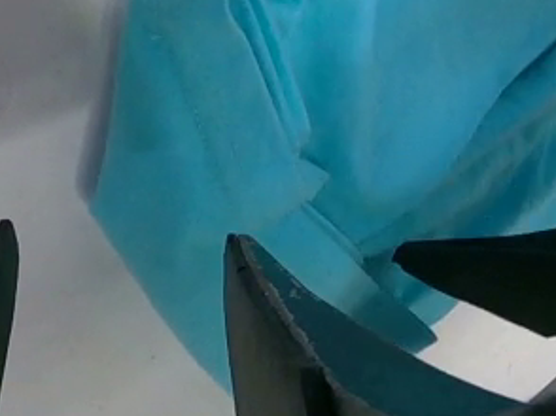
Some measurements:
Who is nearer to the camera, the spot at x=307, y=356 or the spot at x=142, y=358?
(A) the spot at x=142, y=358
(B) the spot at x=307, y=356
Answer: (B) the spot at x=307, y=356
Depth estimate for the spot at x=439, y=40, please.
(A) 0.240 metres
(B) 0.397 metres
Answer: (A) 0.240 metres
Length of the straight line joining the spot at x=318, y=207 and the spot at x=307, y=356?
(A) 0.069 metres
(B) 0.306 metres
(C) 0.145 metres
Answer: (C) 0.145 metres
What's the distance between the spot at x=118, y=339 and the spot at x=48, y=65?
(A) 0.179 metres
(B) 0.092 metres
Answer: (B) 0.092 metres
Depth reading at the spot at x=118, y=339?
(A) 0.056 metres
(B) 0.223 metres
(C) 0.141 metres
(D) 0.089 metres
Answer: (B) 0.223 metres
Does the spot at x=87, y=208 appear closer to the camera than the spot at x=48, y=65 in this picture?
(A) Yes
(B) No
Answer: (B) No
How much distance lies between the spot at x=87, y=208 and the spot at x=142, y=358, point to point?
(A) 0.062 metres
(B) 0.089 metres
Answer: (A) 0.062 metres
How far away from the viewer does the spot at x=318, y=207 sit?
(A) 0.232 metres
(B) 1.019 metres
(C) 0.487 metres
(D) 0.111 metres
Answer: (A) 0.232 metres
